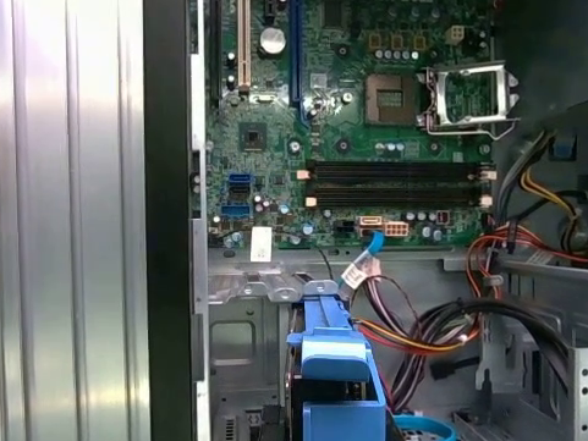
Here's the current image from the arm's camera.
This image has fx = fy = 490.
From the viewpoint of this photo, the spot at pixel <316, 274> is 38.4 centimeters away.
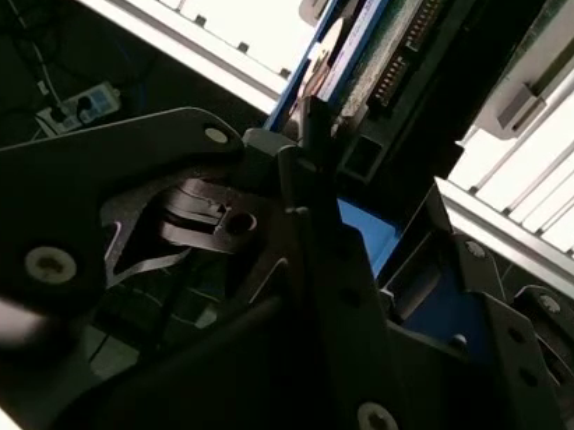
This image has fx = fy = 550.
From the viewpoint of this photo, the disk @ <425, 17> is 12.1 centimeters away.
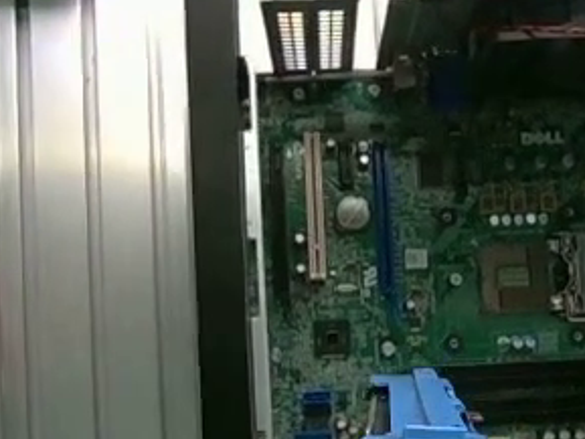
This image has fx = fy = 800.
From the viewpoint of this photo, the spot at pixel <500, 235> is 47.2 centimeters away.
